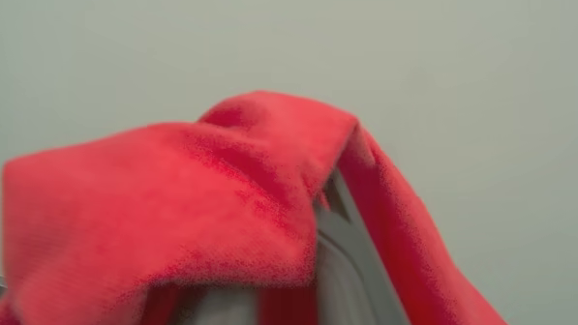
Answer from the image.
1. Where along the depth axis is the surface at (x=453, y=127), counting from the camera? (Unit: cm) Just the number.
57
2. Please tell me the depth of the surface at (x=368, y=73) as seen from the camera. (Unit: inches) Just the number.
22
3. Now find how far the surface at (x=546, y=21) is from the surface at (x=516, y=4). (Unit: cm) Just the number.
4
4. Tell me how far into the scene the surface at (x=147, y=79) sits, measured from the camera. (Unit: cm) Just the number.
62
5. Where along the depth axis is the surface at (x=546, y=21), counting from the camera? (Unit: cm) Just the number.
50
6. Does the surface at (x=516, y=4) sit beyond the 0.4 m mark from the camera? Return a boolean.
true
